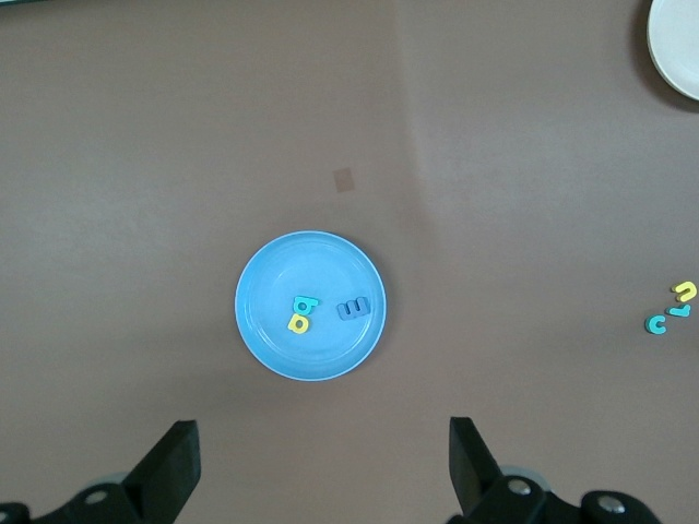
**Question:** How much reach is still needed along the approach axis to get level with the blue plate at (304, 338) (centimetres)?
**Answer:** About 40.4 cm.

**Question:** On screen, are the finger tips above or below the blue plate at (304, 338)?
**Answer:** The finger tips appear below the blue plate at (304, 338) in the image.

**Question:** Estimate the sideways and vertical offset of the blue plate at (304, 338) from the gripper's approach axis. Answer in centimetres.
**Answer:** Move 5.6 cm left and 7.1 cm down.

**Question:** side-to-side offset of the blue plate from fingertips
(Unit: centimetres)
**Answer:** Best guess: 5.6 cm left.

